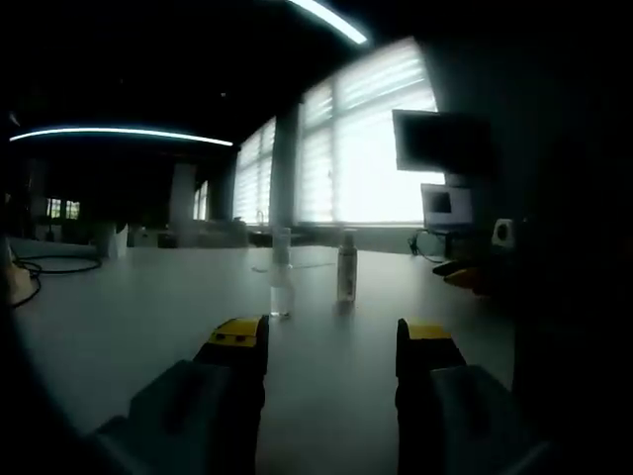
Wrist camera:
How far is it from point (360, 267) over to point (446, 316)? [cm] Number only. 41.9
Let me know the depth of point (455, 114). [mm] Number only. 905
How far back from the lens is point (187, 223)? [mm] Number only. 1018
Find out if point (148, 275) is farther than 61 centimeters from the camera No.
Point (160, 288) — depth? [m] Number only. 0.298
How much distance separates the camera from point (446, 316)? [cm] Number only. 23.9
